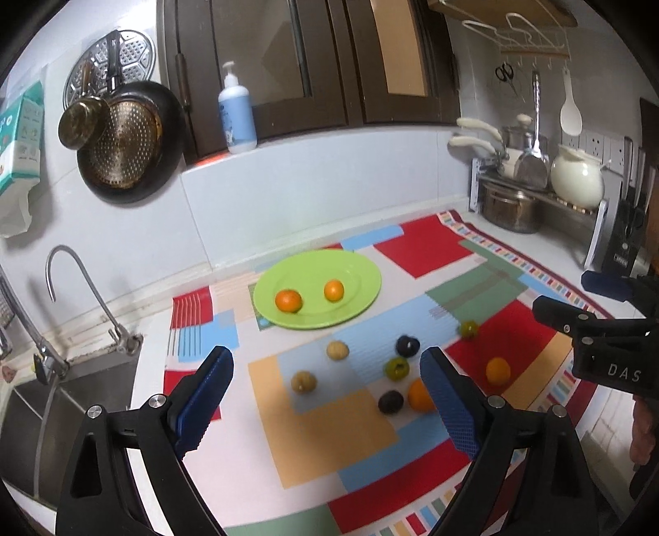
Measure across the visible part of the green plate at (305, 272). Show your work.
Physical size ≈ 21.5 cm
Opposite edges: (253, 296), (381, 281)
Apparent size = √((381 − 253)² + (296 − 281)²) = 129 px
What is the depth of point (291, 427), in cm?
23.9
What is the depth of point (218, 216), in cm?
43.6
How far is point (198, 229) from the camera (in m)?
0.43
